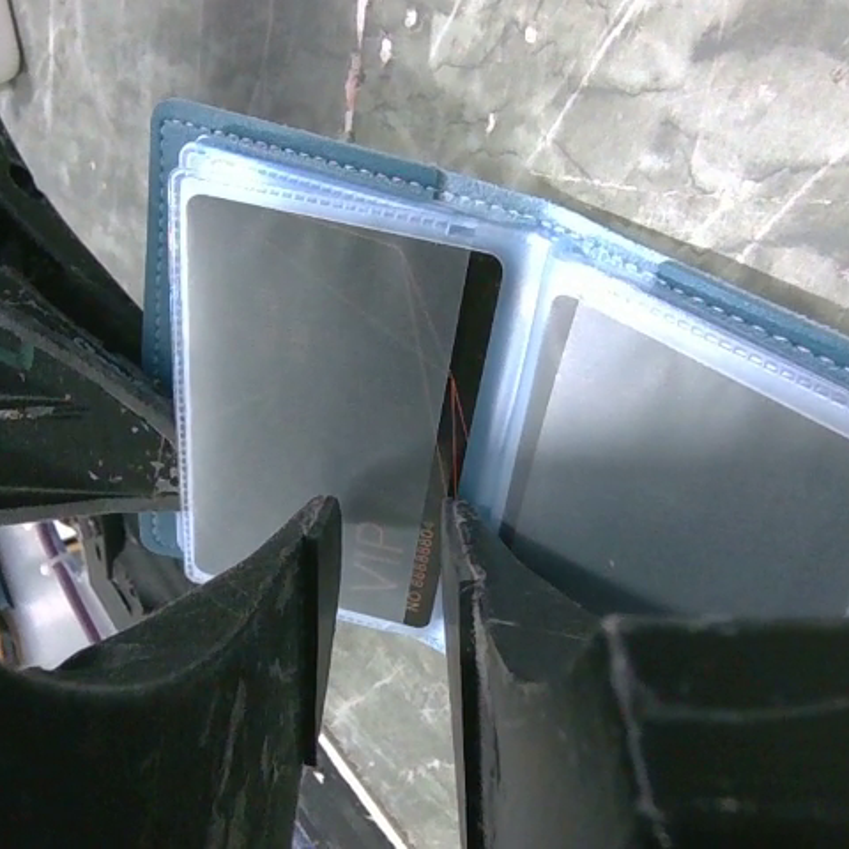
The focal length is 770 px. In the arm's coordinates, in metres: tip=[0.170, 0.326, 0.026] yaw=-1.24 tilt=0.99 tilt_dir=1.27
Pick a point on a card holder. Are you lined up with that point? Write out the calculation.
Card holder: at (696, 432)
Going straight down, the gripper lands at: (391, 517)
Gap right in the image: about 0.057 m
Gap up in the image: about 0.032 m
Image right, in the arm's axes = (cos(yaw), sin(yaw)) = (cos(-1.24), sin(-1.24)) = (0.325, -0.946)
Image up, in the arm's axes = (-sin(yaw), cos(yaw)) = (0.946, 0.325)
Move = gap right * image right + gap up * image up = 0.057 * (0.325, -0.946) + 0.032 * (0.946, 0.325) = (0.049, -0.044) m
New position = tip + move = (0.170, 0.326) + (0.049, -0.044) = (0.219, 0.282) m
Distance to move = sqrt(0.049^2 + (-0.044)^2) = 0.066 m
Lined up (within 0.02 m)? 0.066 >= 0.02, so no
